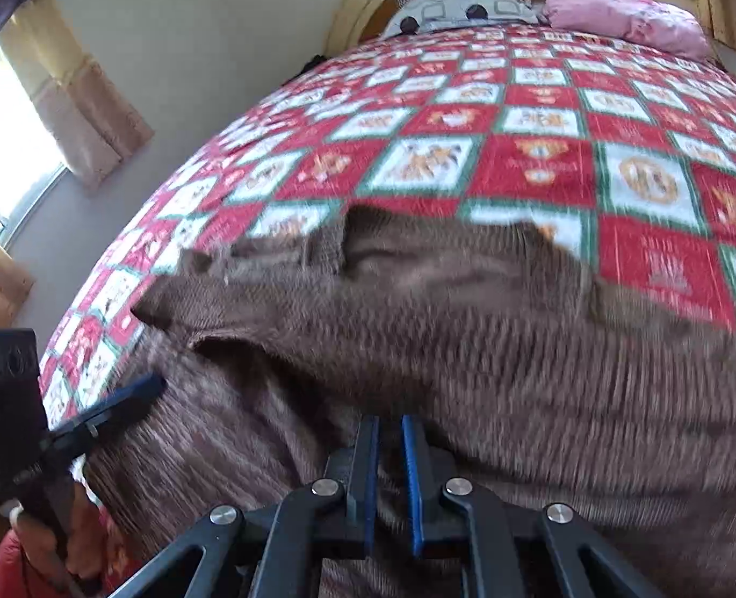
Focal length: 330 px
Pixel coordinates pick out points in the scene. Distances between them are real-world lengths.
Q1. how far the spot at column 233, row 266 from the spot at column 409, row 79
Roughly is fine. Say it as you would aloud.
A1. forty-five centimetres

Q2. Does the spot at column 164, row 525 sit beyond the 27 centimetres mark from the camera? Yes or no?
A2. no

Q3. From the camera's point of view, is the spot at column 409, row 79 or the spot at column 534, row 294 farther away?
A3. the spot at column 409, row 79

